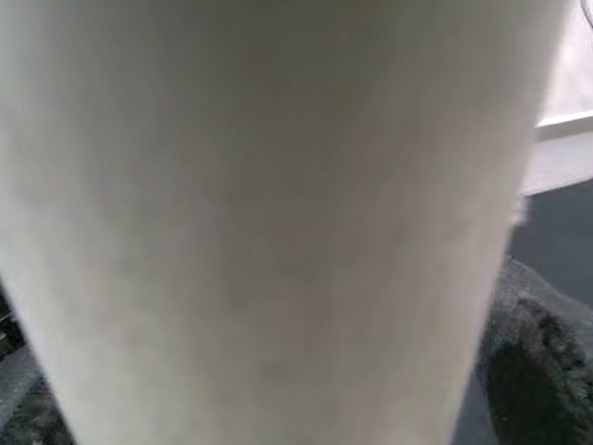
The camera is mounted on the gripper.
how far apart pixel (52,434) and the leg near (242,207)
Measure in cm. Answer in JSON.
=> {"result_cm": 4.1}
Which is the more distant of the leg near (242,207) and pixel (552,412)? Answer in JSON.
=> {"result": "pixel (552,412)"}
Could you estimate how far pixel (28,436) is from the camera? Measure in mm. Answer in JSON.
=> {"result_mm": 59}
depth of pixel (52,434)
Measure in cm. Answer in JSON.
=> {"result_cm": 6.0}
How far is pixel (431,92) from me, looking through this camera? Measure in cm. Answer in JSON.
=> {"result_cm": 3.9}
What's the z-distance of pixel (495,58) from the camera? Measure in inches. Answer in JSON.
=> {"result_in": 1.6}
